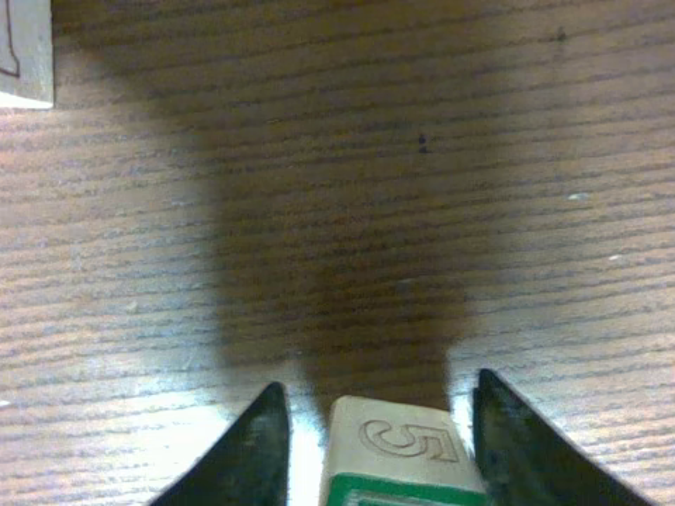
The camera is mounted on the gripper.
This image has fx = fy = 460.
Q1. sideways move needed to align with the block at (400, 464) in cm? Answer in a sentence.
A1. That's 0.6cm right.

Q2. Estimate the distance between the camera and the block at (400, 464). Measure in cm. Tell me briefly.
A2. Estimated at 8.0cm.

